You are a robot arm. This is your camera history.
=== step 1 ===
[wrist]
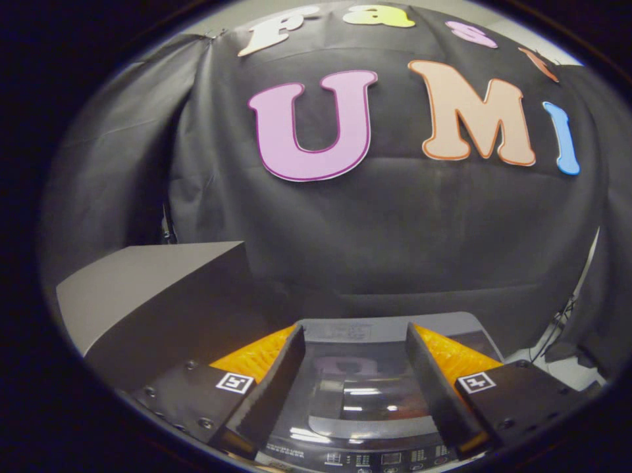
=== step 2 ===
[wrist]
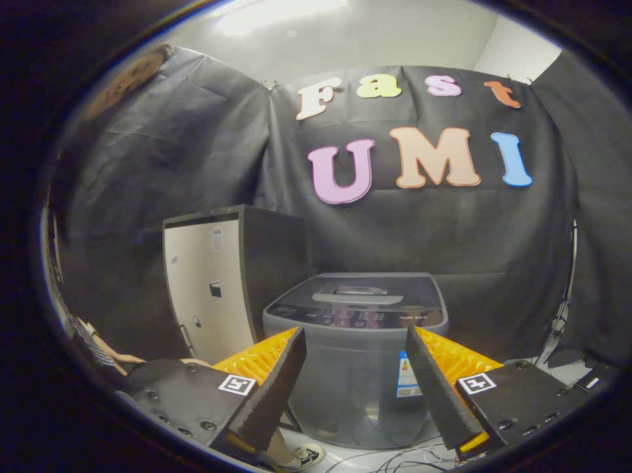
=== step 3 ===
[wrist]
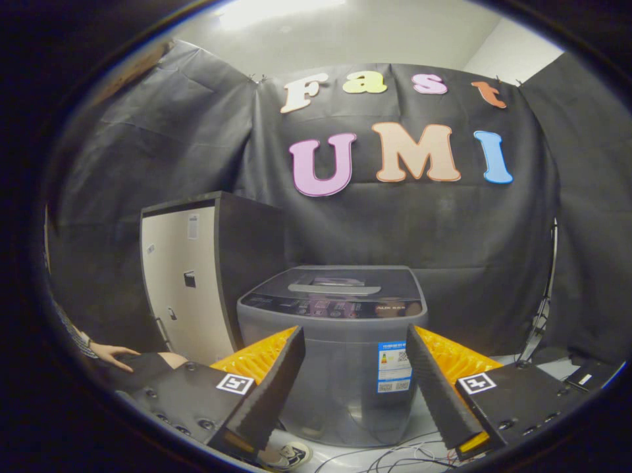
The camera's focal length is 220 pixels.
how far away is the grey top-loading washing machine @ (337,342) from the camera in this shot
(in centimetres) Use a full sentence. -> The picture puts the grey top-loading washing machine @ (337,342) at a depth of 29.5 centimetres.
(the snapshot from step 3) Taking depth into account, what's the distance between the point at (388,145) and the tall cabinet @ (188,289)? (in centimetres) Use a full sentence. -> The distance separating the point at (388,145) and the tall cabinet @ (188,289) is roughly 86.0 centimetres.
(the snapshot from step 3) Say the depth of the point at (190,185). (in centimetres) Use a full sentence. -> Seen from the camera, the point at (190,185) lies at a depth of 73.7 centimetres.
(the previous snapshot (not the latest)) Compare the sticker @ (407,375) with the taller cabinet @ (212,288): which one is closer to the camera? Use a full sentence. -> From the camera's viewpoint, the closer of the sticker @ (407,375) and the taller cabinet @ (212,288) is the sticker.
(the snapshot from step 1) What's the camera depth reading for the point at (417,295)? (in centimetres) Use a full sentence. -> By my estimate, the point at (417,295) is 46.7 centimetres from the camera.
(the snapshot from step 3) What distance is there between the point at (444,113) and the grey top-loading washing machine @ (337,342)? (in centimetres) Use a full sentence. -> The point at (444,113) and the grey top-loading washing machine @ (337,342) sit about 103.7 centimetres from each other.
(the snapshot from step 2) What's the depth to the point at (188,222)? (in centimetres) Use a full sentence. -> The distance between the lens and the point at (188,222) is 45.9 centimetres.
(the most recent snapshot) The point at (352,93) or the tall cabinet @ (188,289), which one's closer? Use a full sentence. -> The tall cabinet @ (188,289) and the point at (352,93) differ in depth, and the closer of them is the tall cabinet @ (188,289).
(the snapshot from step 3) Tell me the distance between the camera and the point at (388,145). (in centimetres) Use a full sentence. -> Looking through the camera, the point at (388,145) is about 75.3 centimetres away.
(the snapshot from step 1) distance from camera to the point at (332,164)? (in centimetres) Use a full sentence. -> The point at (332,164) has a depth from the camera of 41.4 centimetres.
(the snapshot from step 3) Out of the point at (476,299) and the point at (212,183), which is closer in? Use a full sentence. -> Measured from the camera, the closer of the point at (476,299) and the point at (212,183) is the point at (476,299).
